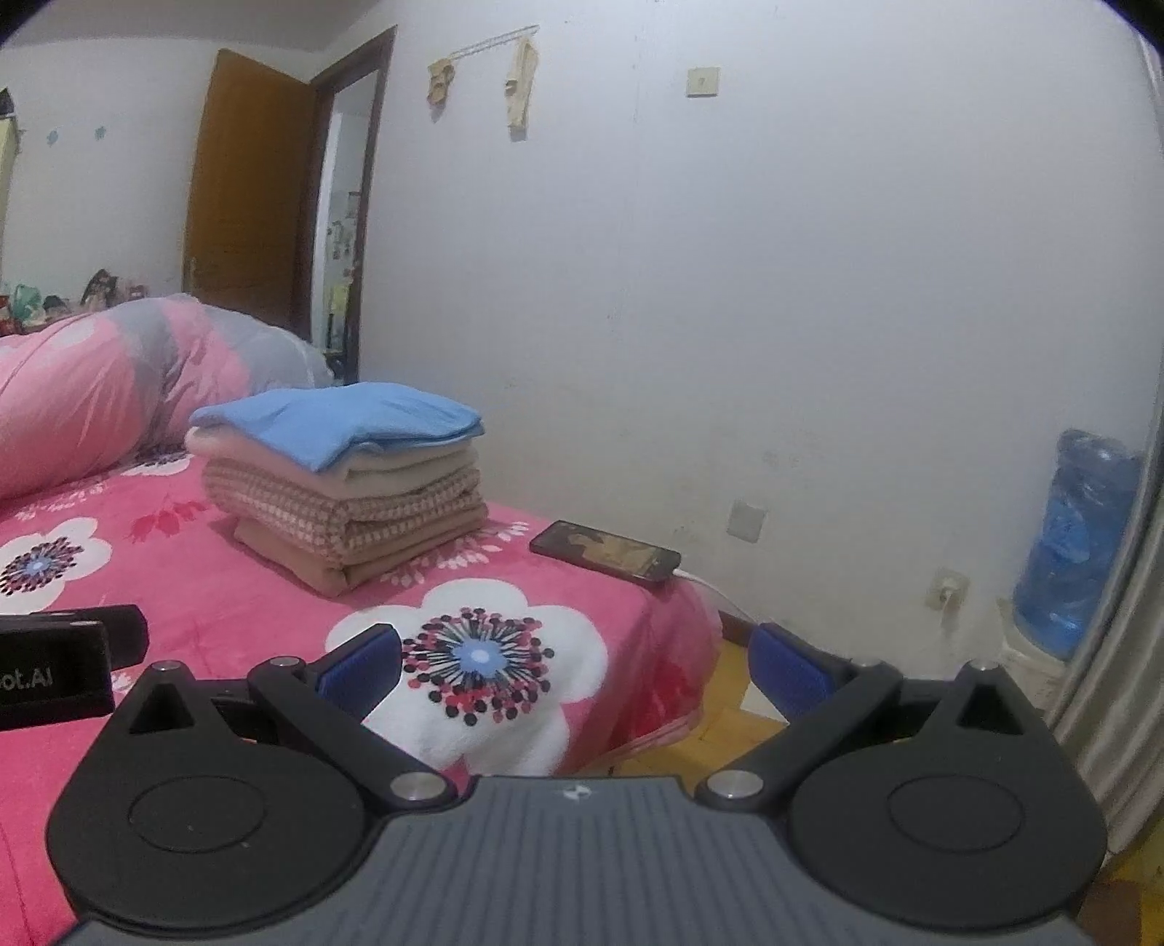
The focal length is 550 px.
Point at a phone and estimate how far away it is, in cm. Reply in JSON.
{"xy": [583, 546], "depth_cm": 60.0}
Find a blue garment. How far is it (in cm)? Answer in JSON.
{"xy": [313, 425], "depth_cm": 44.4}
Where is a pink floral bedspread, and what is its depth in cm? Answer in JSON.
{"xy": [604, 665], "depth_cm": 46.5}
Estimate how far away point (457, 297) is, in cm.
165.2
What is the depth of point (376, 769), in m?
0.061
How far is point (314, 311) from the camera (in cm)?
268.2
